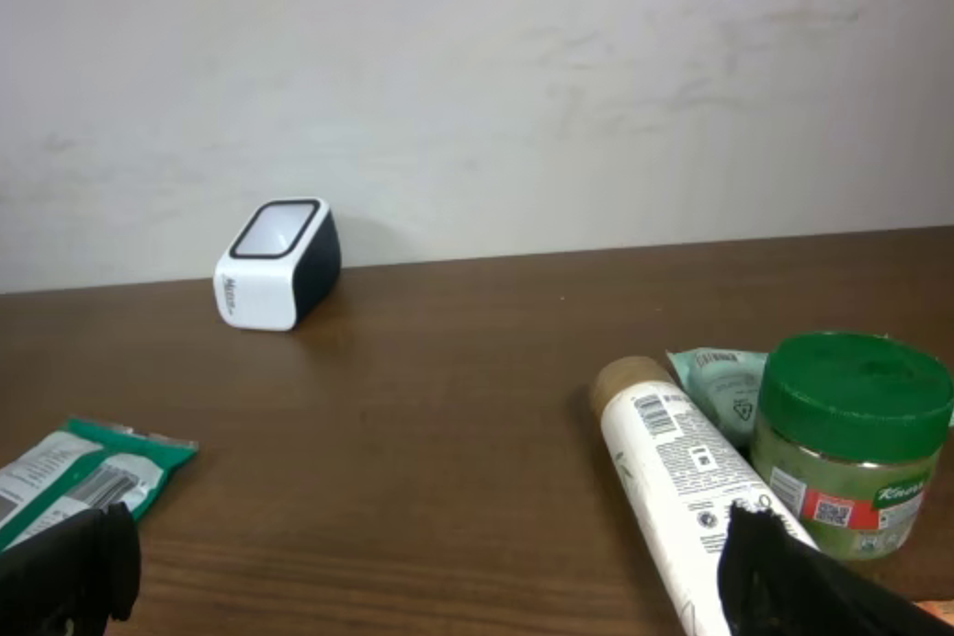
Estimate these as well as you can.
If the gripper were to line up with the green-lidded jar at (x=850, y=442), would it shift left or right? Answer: Right.
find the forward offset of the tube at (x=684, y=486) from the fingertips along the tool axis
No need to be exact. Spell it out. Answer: Thirteen centimetres.
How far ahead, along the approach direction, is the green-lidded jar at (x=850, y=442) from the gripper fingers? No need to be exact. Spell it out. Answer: Twelve centimetres.
